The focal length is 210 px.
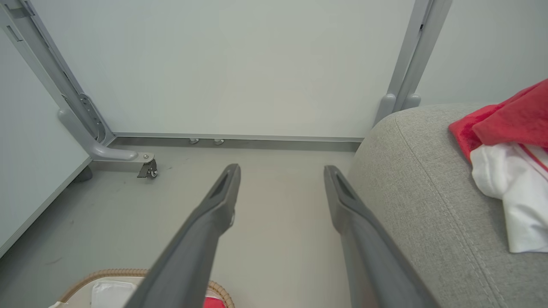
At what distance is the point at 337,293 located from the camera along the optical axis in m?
0.437

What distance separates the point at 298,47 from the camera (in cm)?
53.3

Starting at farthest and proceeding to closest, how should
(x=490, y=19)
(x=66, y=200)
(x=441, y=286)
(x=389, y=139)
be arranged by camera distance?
(x=66, y=200)
(x=490, y=19)
(x=389, y=139)
(x=441, y=286)

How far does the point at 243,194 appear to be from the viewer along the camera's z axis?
0.641 m

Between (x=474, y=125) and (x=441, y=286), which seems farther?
(x=474, y=125)

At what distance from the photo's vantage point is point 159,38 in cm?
54.4

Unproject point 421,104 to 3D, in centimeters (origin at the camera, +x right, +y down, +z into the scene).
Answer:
(43.1, -14.2, 60.1)

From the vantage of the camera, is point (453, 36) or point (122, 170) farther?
point (122, 170)

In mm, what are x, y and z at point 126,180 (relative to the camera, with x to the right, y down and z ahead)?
(-498, 93, 705)

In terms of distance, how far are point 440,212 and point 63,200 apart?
3.161ft

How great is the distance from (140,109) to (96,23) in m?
0.261

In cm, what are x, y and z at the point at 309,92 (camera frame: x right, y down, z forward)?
(10.5, -17.5, 61.0)

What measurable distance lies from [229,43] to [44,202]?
65.6cm

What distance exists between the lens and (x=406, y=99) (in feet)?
1.933

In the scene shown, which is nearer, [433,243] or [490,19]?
[433,243]

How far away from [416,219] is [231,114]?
0.571 metres

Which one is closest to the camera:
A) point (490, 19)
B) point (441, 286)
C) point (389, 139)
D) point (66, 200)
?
point (441, 286)

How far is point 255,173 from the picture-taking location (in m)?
0.704

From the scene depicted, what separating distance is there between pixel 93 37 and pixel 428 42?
2.870 ft

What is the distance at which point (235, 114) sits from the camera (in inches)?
26.74

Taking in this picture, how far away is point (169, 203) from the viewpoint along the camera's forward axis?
2.068 feet

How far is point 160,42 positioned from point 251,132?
0.363 metres

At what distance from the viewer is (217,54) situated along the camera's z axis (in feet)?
1.840
